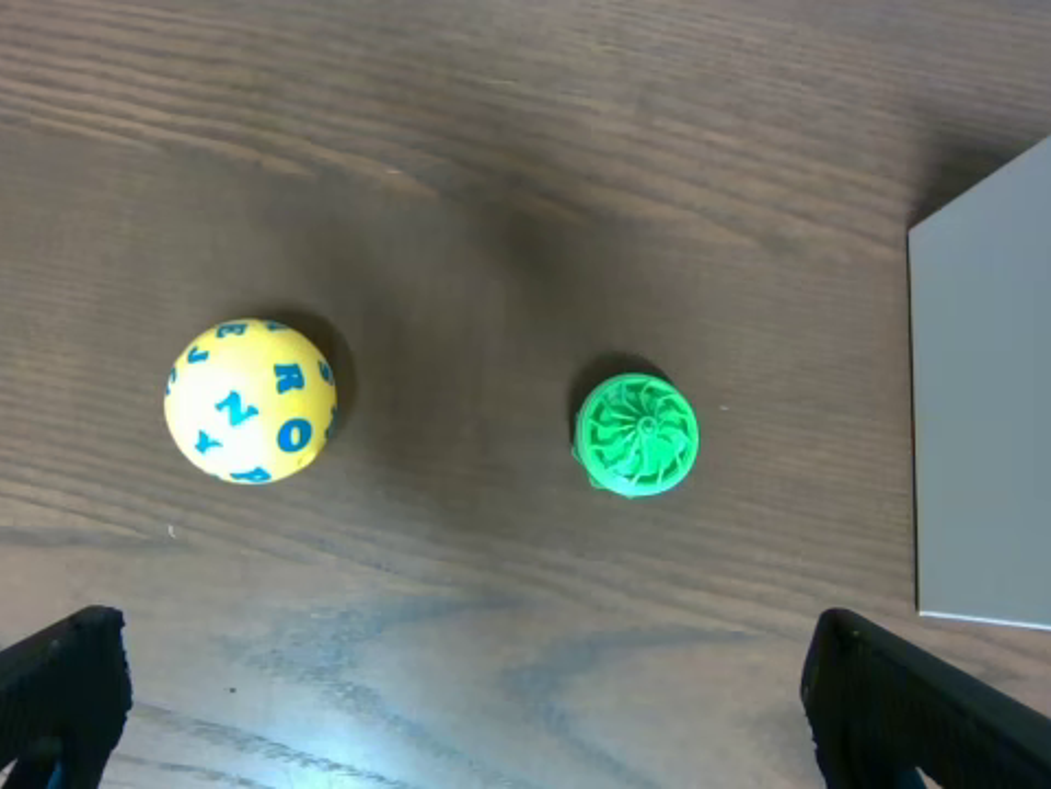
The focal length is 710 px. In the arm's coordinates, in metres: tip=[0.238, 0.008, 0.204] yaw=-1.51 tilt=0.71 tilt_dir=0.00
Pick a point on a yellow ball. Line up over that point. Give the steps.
Yellow ball: pixel (248, 393)
Where the gripper would land: (423, 599)
Offset right in the image ~ -0.066 m
Offset up in the image ~ 0.072 m
Image right, in the arm's axes = (cos(yaw), sin(yaw)) = (cos(-1.51), sin(-1.51)) = (0.061, -0.998)
Image up, in the arm's axes = (-sin(yaw), cos(yaw)) = (0.998, 0.061)
Move = offset right * image right + offset up * image up = -0.066 * (0.061, -0.998) + 0.072 * (0.998, 0.061) = (0.068, 0.070) m
New position = tip + move = (0.238, 0.008) + (0.068, 0.070) = (0.306, 0.078) m
Distance to move = sqrt(0.068**2 + 0.070**2) = 0.098 m
Lined up to begin with (within 0.02 m)? 0.098 >= 0.02, so no
